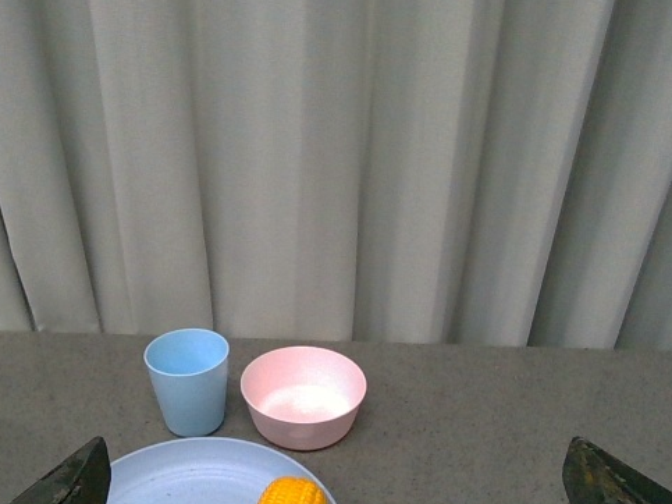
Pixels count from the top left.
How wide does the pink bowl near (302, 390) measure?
Approximately 11.4 centimetres.
